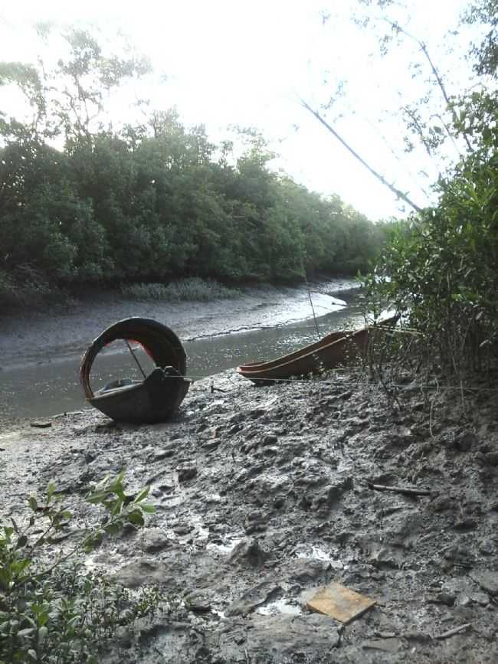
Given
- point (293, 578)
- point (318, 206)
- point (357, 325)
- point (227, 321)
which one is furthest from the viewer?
point (318, 206)

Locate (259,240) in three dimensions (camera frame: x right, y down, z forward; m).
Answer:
(0.59, -5.23, 31.45)

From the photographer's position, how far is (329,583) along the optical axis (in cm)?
306

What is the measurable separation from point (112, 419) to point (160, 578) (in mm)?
4680

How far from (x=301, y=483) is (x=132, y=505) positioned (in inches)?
80.2

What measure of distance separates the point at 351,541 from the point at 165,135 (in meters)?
27.0

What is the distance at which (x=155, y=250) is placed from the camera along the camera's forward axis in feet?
76.3

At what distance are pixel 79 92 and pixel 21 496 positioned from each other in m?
23.5

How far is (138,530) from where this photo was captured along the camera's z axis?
3877 mm

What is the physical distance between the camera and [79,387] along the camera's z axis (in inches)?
455

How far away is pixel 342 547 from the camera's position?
11.2ft

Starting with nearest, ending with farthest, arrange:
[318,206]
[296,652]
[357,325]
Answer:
[296,652] → [357,325] → [318,206]

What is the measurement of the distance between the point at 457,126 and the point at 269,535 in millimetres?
3322

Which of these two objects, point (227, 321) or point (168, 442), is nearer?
point (168, 442)

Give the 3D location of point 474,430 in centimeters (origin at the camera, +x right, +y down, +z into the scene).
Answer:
(167, 73, 410)

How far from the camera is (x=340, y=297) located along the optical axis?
34.1 meters

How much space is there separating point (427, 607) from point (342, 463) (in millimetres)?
1631

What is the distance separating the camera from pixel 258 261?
30297 mm

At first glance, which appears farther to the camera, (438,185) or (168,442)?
(168,442)

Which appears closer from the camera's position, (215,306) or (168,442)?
(168,442)

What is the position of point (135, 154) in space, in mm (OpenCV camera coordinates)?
(-4932, -7706, 23984)

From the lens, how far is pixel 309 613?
2.79 meters

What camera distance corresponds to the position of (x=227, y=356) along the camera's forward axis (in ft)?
46.7
